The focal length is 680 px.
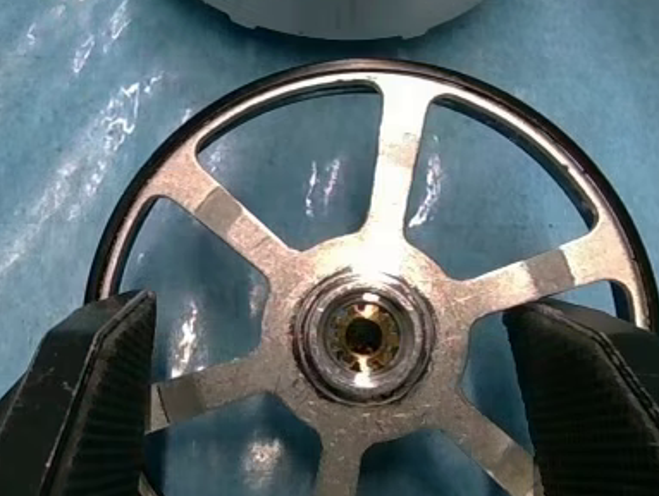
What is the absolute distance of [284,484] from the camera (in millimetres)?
109

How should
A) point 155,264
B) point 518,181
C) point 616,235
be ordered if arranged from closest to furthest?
1. point 616,235
2. point 155,264
3. point 518,181

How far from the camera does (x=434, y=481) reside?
11.3cm

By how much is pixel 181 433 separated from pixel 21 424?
4.9 centimetres

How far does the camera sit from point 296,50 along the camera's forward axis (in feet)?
0.48

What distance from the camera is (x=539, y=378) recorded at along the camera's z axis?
0.09m

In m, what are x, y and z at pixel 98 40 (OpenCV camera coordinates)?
(-0.049, -0.045, 0.141)

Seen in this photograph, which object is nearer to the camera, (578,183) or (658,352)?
(658,352)

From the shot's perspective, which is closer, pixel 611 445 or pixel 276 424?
pixel 611 445

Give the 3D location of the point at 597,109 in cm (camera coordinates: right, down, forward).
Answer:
(5.8, -3.0, 15.4)

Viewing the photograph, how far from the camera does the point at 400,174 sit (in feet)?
0.33

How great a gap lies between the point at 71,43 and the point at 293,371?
89 mm

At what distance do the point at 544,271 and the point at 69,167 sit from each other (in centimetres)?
8.8

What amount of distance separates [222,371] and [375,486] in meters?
0.03

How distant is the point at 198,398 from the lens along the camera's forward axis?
95 mm

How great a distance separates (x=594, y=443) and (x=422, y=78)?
56 mm

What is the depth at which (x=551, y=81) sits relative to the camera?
0.508 feet

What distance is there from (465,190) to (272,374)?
0.201ft

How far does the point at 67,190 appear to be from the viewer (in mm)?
126

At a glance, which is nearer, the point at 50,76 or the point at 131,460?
the point at 131,460

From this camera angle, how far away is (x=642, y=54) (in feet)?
0.53

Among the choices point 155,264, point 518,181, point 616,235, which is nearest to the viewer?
point 616,235

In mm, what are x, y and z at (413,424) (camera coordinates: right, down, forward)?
(12, 25, 98)
